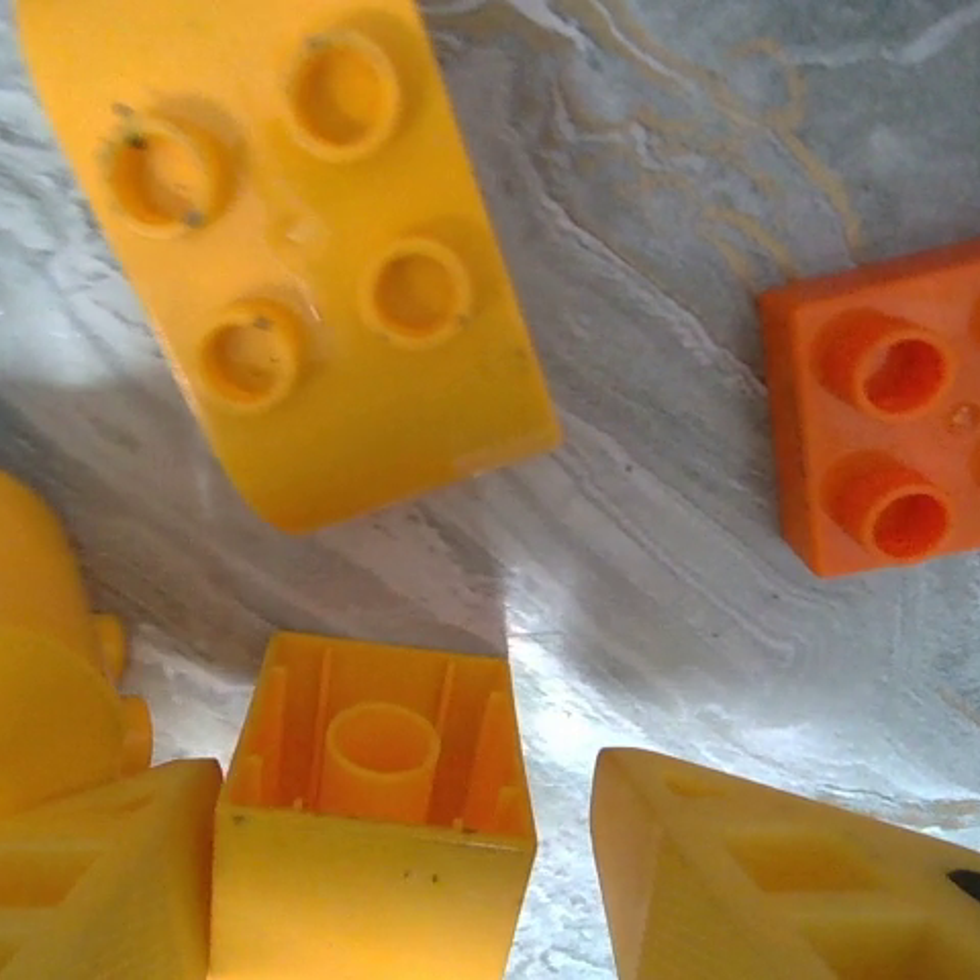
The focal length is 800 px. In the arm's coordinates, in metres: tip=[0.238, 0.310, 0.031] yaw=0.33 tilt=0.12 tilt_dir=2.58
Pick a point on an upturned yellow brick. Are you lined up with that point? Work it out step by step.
Upturned yellow brick: at (376, 815)
Where the gripper would land: (411, 792)
Gap right in the image ≈ -0.003 m
Gap up in the image ≈ 0.006 m, after correcting for the viewing angle (in raw pixels, the point is below the landing spot)
Image right, in the arm's axes = (cos(yaw), sin(yaw)) = (cos(0.33), sin(0.33)) = (0.946, 0.324)
Image up, in the arm's axes = (-sin(yaw), cos(yaw)) = (-0.324, 0.946)
Move = gap right × image right + gap up × image up = -0.003 × (0.946, 0.324) + 0.006 × (-0.324, 0.946) = (-0.005, 0.005) m
Goal = tip + move = (0.238, 0.310) + (-0.005, 0.005) = (0.233, 0.315) m
Length of the move = √((-0.005)² + 0.005²) = 0.007 m
Lined up (within 0.02 m)? 0.007 < 0.02, so yes
